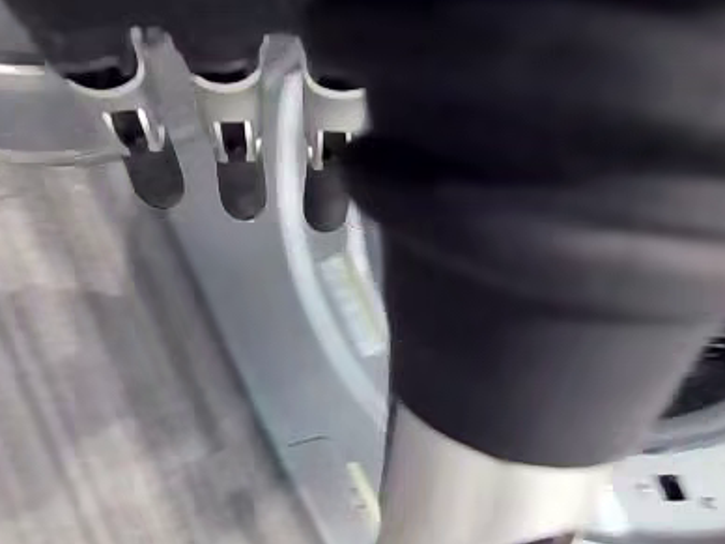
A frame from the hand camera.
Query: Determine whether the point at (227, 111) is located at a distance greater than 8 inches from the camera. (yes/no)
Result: No.
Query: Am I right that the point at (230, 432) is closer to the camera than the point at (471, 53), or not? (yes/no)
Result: No.
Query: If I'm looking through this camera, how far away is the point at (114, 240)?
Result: Roughly 24.1 inches.
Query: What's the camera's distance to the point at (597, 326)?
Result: Roughly 2.5 inches.
